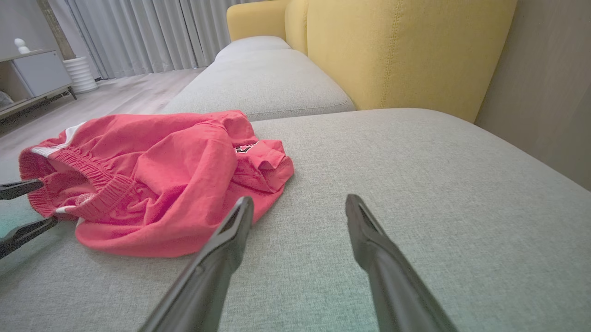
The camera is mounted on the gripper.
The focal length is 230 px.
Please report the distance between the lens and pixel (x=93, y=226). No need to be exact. It's about 7 in away.
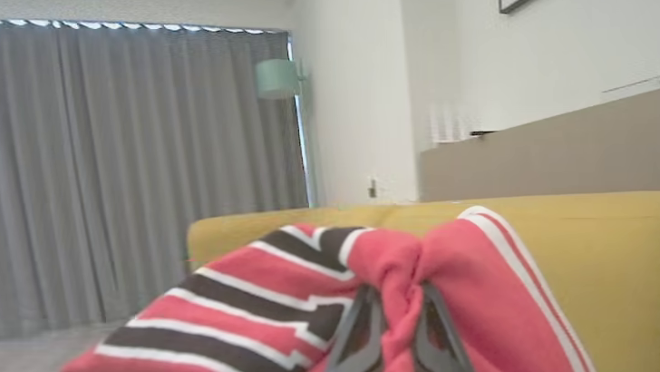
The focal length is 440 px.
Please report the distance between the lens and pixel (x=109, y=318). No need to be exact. It's about 125 in away.
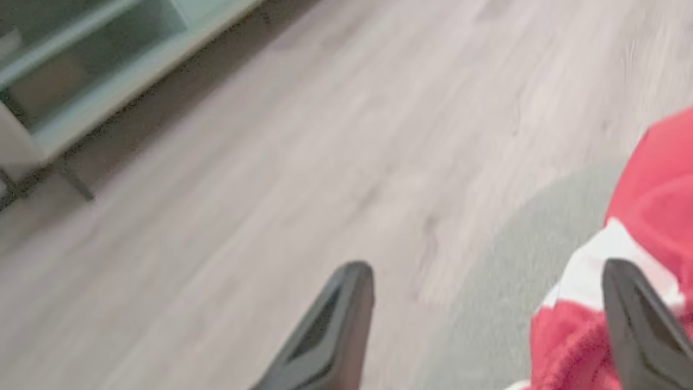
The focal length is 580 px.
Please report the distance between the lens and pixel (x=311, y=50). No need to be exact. It's about 73 in away.
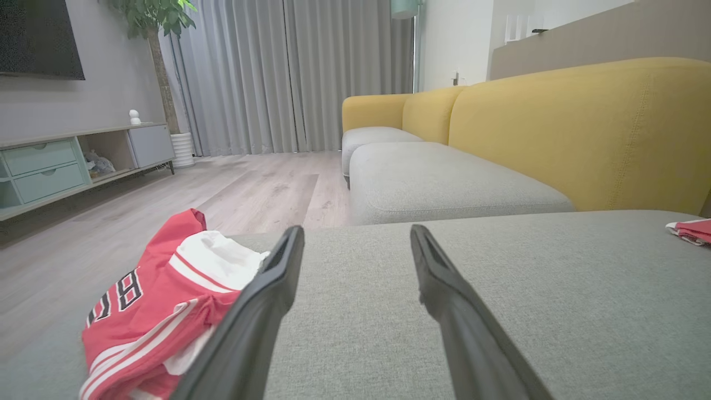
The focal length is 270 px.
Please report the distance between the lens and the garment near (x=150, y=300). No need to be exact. It's about 10 in away.
